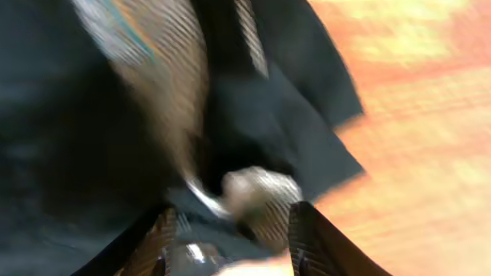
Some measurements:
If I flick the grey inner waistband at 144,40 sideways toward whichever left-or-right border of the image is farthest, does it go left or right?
right
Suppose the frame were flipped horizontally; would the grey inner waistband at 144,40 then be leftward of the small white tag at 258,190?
no
